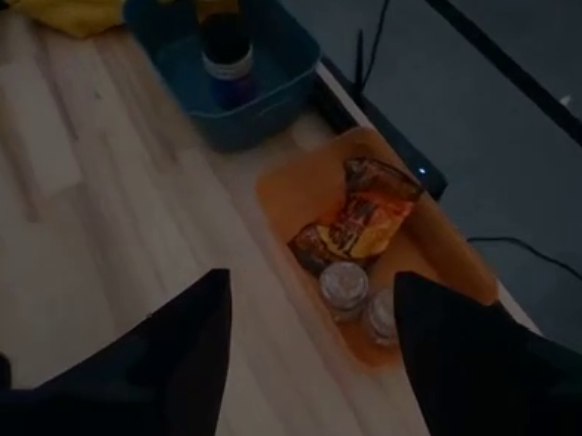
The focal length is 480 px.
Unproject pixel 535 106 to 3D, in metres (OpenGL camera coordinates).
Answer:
(0.855, 0.394, -1.712)

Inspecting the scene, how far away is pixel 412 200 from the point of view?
0.42 metres

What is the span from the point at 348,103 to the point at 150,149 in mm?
216

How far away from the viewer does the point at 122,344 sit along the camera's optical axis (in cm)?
7.0

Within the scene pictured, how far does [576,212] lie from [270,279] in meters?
1.40

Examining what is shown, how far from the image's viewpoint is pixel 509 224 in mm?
1493

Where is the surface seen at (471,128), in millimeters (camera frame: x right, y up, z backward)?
(615, 308, -1667)

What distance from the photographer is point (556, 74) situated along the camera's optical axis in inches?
70.04

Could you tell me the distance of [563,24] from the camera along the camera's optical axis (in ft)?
6.25

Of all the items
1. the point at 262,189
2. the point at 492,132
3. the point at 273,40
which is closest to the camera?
the point at 262,189

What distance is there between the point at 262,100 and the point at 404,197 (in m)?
0.15

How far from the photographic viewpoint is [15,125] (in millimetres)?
520

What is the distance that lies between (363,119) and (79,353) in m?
0.35

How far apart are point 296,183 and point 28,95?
336mm

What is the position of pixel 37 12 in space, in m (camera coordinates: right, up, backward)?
(-0.305, 0.248, -0.564)

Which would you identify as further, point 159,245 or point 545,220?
point 545,220

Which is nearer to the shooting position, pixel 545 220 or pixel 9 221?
pixel 9 221

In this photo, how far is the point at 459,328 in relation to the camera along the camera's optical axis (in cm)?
7.8

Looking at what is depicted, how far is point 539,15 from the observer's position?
1.93 metres

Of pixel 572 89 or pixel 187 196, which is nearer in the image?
pixel 187 196

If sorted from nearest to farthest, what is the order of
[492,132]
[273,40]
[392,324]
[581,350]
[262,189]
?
1. [392,324]
2. [262,189]
3. [273,40]
4. [581,350]
5. [492,132]

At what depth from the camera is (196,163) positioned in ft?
1.63

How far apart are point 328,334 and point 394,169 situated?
0.502ft
